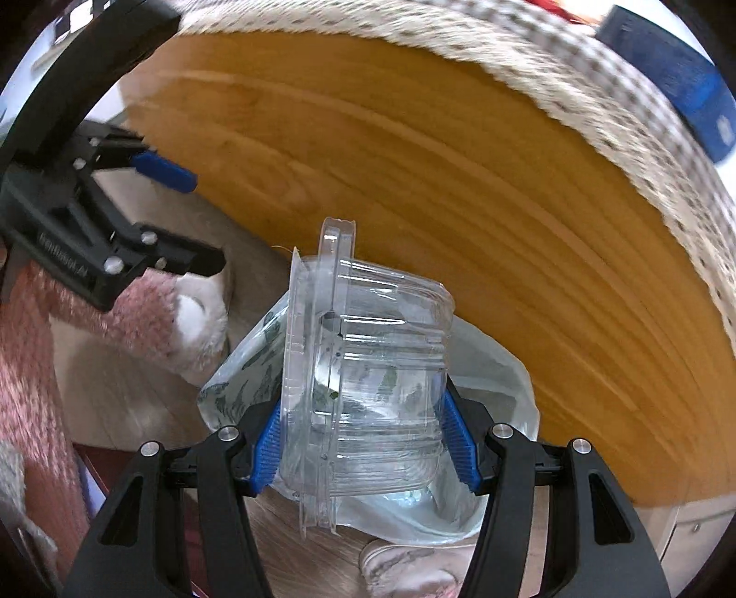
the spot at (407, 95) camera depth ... 17 centimeters
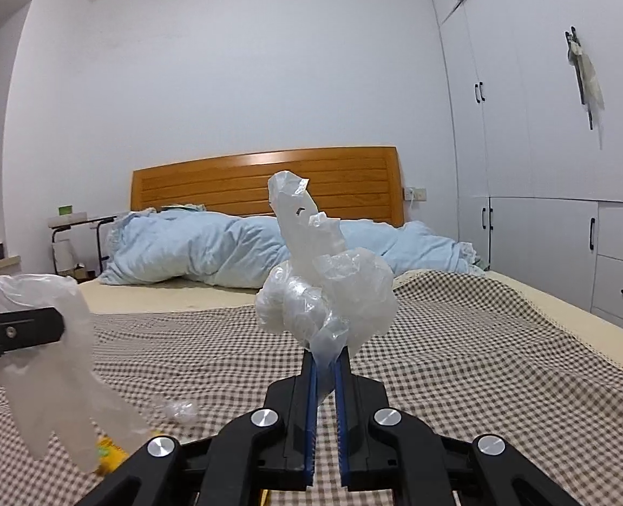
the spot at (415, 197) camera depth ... 212 centimeters
